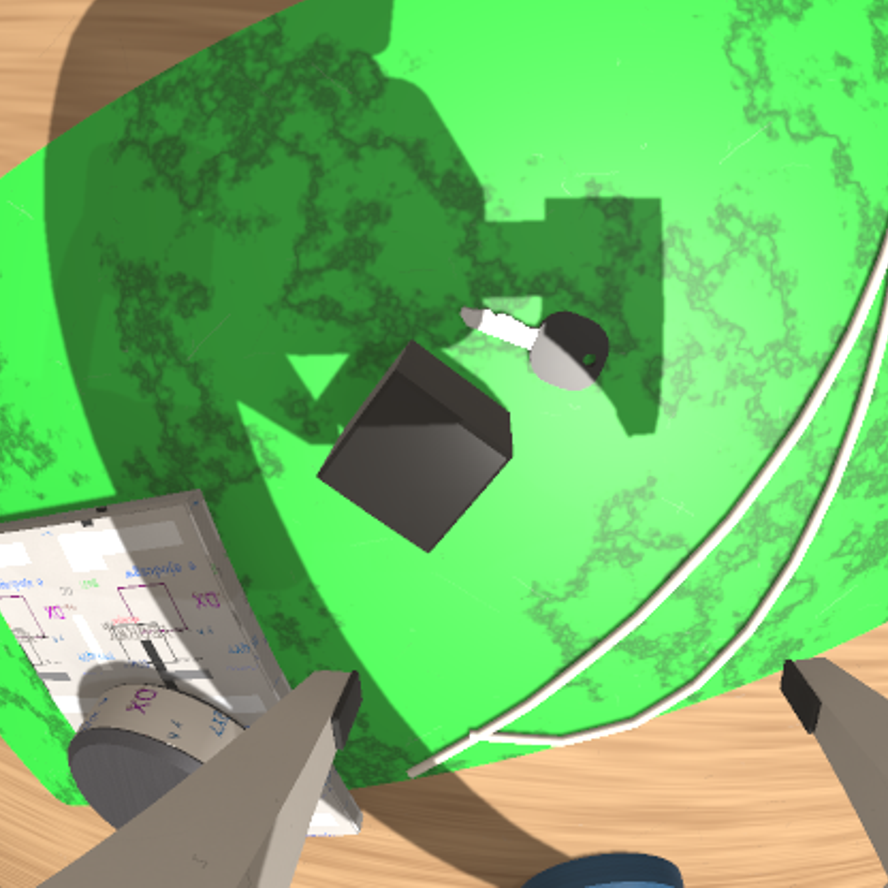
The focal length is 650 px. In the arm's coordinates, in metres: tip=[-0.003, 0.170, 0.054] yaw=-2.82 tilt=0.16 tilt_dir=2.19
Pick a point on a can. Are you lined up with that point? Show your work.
Can: at (144, 746)
Going straight down, the gripper lands at: (542, 496)
Offset right in the image ≈ -0.139 m
Offset up in the image ≈ -0.078 m
Image right, in the arm's axes = (cos(yaw), sin(yaw)) = (cos(-2.82), sin(-2.82)) = (-0.949, -0.316)
Image up, in the arm's axes = (-sin(yaw), cos(yaw)) = (0.316, -0.949)
Move = offset right · image right + offset up · image up = -0.139 · (-0.949, -0.316) + (-0.078) · (0.316, -0.949) = (0.107, 0.118) m
Target = tip + move = (-0.003, 0.170) + (0.107, 0.118) = (0.104, 0.288) m
Distance to move = √(0.107² + 0.118²) = 0.159 m
Lined up (within 0.02 m)? 0.159 ≥ 0.02, so no
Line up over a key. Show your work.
Key: at (551, 344)
Going straight down, the gripper lands at: (542, 496)
Offset right in the image ≈ 0.003 m
Offset up in the image ≈ 0.049 m
Image right, in the arm's axes = (cos(yaw), sin(yaw)) = (cos(-2.82), sin(-2.82)) = (-0.949, -0.316)
Image up, in the arm's axes = (-sin(yaw), cos(yaw)) = (0.316, -0.949)
Move = offset right · image right + offset up · image up = 0.003 · (-0.949, -0.316) + 0.049 · (0.316, -0.949) = (0.013, -0.047) m
Target = tip + move = (-0.003, 0.170) + (0.013, -0.047) = (0.010, 0.123) m
Distance to move = √(0.013² + (-0.047)²) = 0.049 m
Lined up before moving (within 0.02 m)? 0.049 ≥ 0.02, so no
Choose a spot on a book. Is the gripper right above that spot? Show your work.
Book: at (139, 613)
Going straight down, the gripper lands at: (542, 496)
Offset right in the image ≈ -0.144 m
Offset up in the image ≈ -0.044 m
Image right, in the arm's axes = (cos(yaw), sin(yaw)) = (cos(-2.82), sin(-2.82)) = (-0.949, -0.316)
Image up, in the arm's axes = (-sin(yaw), cos(yaw)) = (0.316, -0.949)
Move = offset right · image right + offset up · image up = -0.144 · (-0.949, -0.316) + (-0.044) · (0.316, -0.949) = (0.123, 0.087) m
Target = tip + move = (-0.003, 0.170) + (0.123, 0.087) = (0.120, 0.257) m
Distance to move = √(0.123² + 0.087²) = 0.151 m
Lined up (within 0.02 m)? 0.151 ≥ 0.02, so no
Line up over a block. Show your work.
Block: at (419, 449)
Going straight down, the gripper lands at: (542, 496)
Offset right in the image ≈ -0.033 m
Offset up in the image ≈ 0.031 m
Image right, in the arm's axes = (cos(yaw), sin(yaw)) = (cos(-2.82), sin(-2.82)) = (-0.949, -0.316)
Image up, in the arm's axes = (-sin(yaw), cos(yaw)) = (0.316, -0.949)
Move = offset right · image right + offset up · image up = -0.033 · (-0.949, -0.316) + 0.031 · (0.316, -0.949) = (0.041, -0.019) m
Target = tip + move = (-0.003, 0.170) + (0.041, -0.019) = (0.038, 0.151) m
Distance to move = √(0.041² + (-0.019)²) = 0.045 m
Lined up before moving (within 0.02 m)? 0.045 ≥ 0.02, so no
